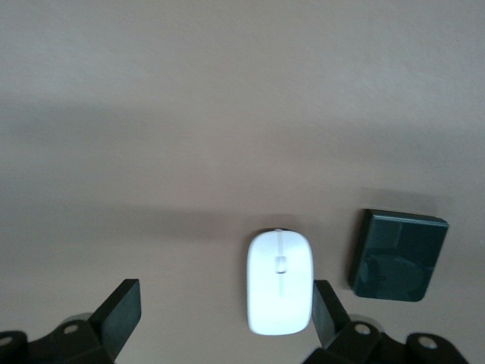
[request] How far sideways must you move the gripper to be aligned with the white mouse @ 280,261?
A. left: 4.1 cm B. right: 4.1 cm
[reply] B. right: 4.1 cm
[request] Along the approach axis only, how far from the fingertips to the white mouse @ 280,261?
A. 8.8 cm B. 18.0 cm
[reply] A. 8.8 cm
